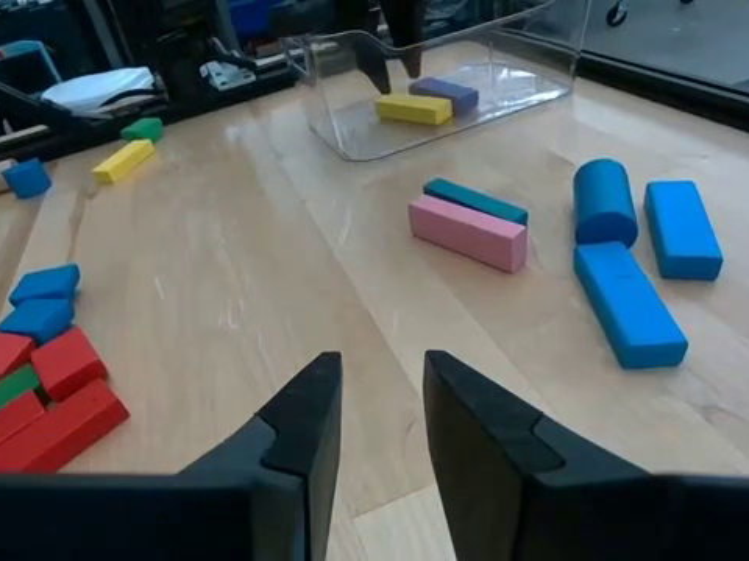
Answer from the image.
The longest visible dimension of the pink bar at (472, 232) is 8 centimeters.
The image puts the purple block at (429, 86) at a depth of 43 centimeters.
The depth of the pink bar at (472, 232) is 29 centimeters.
